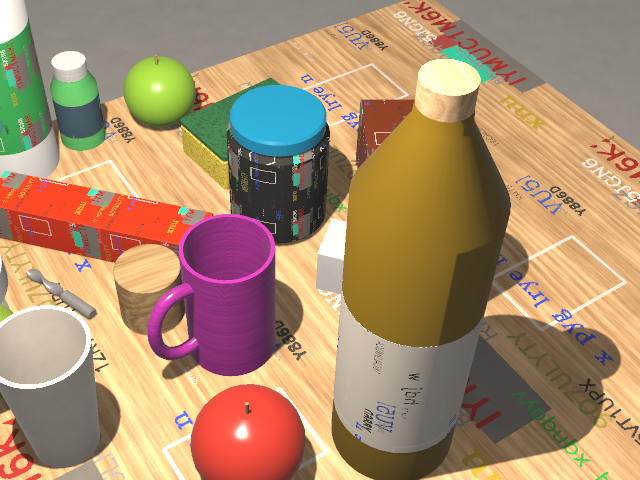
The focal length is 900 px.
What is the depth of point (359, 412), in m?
0.58
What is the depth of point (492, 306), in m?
0.74
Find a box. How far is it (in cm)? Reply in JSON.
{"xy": [87, 218], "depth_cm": 74.2}
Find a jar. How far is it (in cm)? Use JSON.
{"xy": [279, 160], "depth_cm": 71.4}
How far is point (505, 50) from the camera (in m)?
2.48
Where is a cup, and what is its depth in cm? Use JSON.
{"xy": [59, 401], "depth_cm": 56.3}
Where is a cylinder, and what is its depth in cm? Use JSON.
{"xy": [146, 285], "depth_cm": 67.9}
